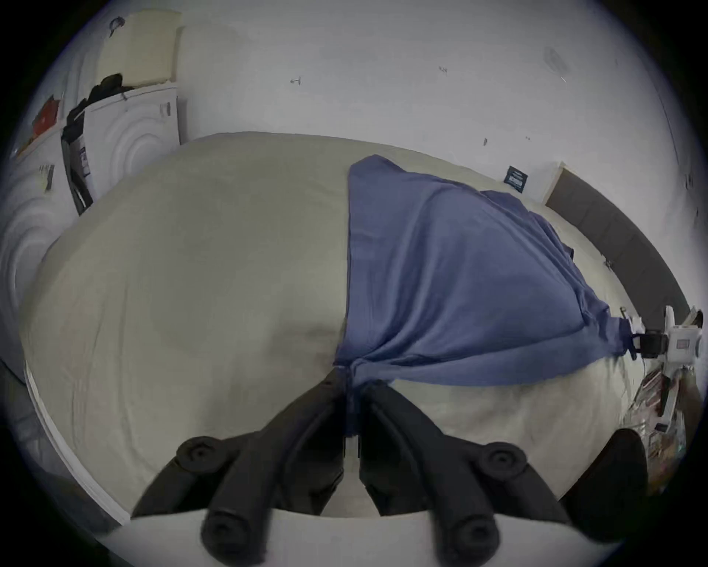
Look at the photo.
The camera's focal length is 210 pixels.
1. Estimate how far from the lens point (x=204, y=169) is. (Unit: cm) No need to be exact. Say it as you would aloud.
thirty-six centimetres
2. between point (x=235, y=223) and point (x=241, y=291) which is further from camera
point (x=235, y=223)
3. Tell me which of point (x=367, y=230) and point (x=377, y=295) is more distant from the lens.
point (x=367, y=230)
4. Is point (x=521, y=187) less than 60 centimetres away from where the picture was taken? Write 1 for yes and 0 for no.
0
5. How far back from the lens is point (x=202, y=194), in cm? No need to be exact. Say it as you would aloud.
twenty-eight centimetres
